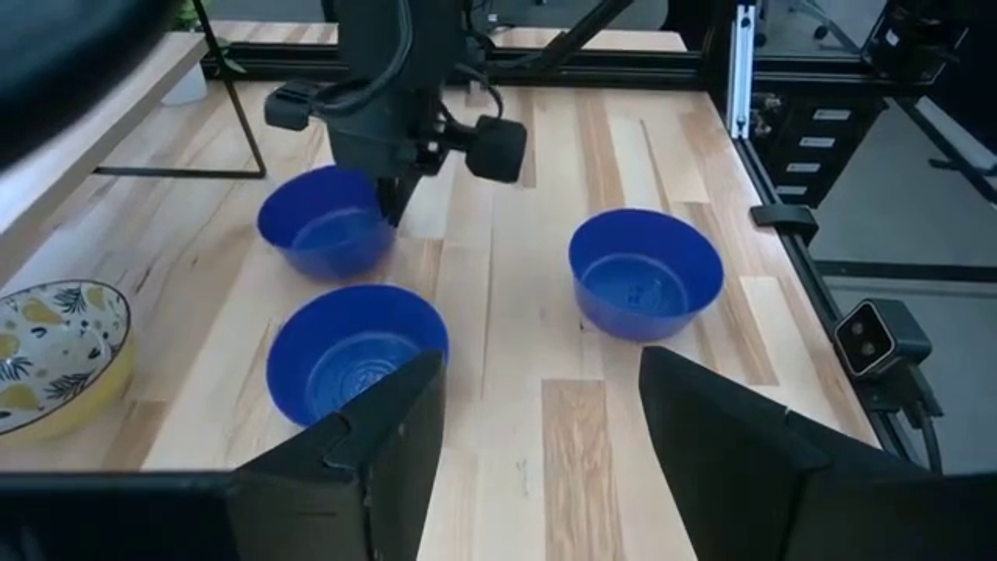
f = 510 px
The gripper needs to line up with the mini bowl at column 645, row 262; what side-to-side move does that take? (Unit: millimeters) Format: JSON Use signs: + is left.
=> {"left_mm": -119}
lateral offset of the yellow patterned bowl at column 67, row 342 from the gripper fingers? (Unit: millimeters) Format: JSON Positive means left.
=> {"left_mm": 335}
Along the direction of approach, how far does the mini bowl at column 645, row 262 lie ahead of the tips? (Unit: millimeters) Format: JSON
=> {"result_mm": 340}
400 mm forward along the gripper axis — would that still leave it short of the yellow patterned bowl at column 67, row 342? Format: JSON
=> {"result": false}
